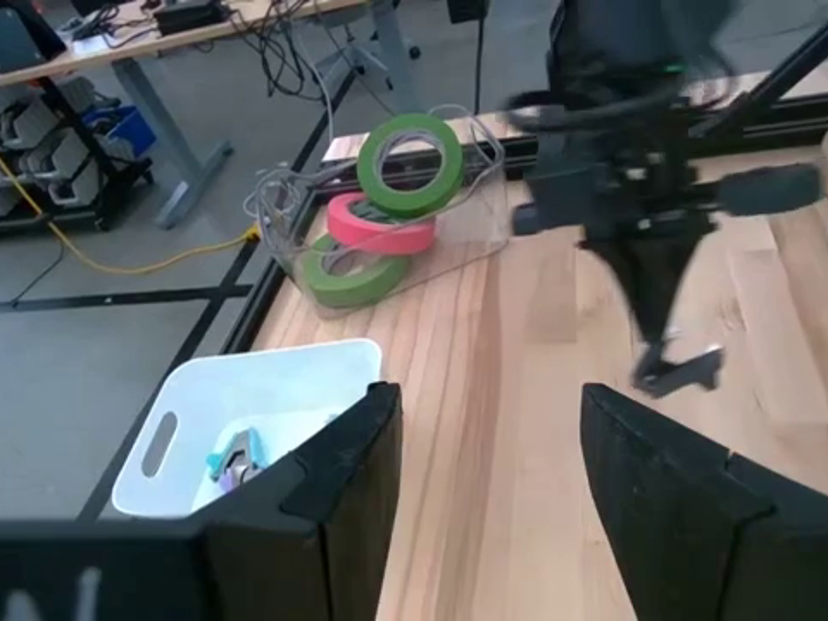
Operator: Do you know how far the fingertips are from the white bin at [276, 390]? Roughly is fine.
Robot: about 16 in
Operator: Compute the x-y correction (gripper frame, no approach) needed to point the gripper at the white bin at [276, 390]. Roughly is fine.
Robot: left: 6 in; down: 7 in
